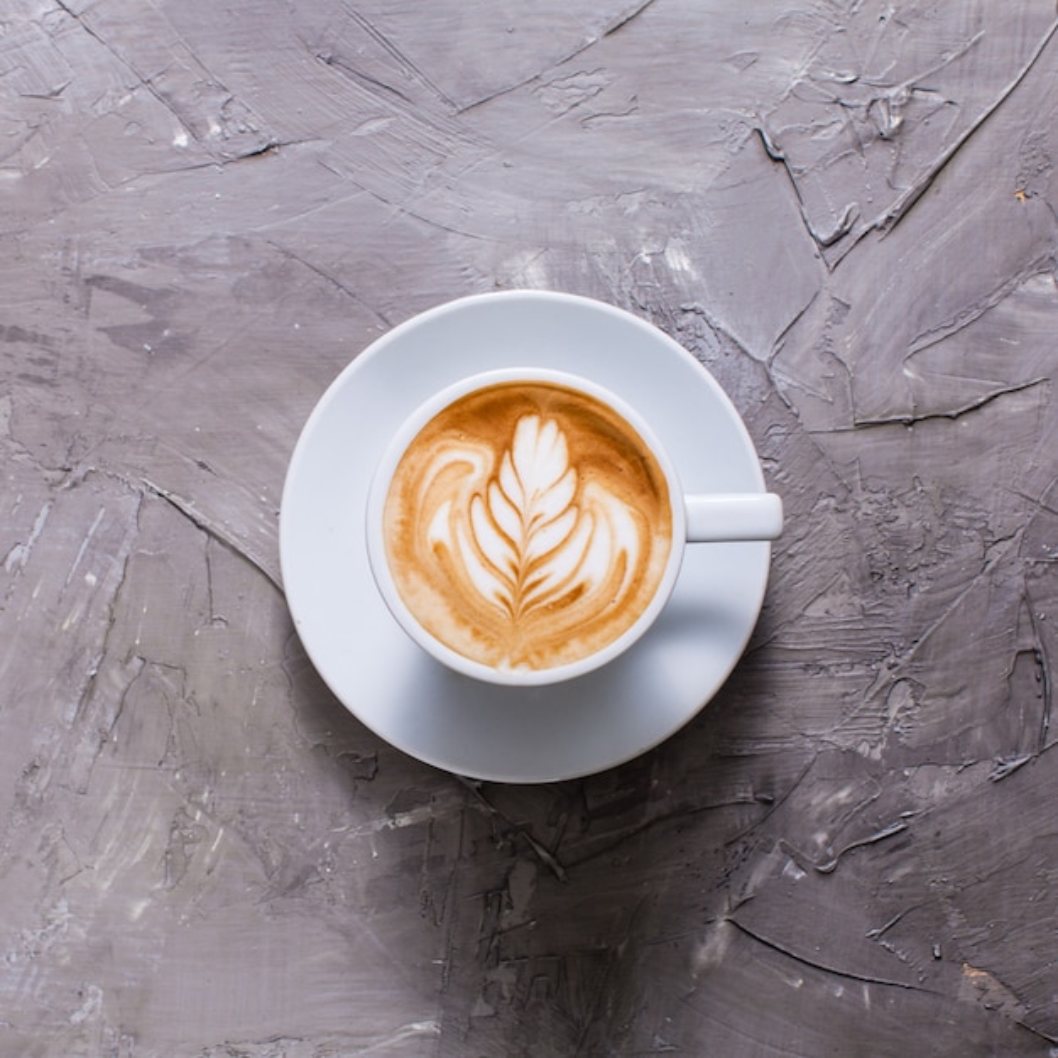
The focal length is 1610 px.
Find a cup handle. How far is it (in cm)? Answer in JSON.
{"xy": [734, 518], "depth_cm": 46.6}
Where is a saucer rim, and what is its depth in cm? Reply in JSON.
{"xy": [499, 690], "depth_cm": 50.0}
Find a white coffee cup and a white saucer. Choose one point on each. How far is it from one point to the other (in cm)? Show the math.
White coffee cup: at (536, 524), depth ≈ 46.9 cm
White saucer: at (452, 697), depth ≈ 49.9 cm
Gap in the image plane ≈ 5.9 cm
Depth gap = 49.9 − 46.9 = 3.0 cm
Straight-line distance = √(gap in the image plane² + depth gap²) = √(5.9² + 3.0²) = 6.6 cm
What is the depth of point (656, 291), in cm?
54.9
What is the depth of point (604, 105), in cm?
55.0
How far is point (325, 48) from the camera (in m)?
0.551
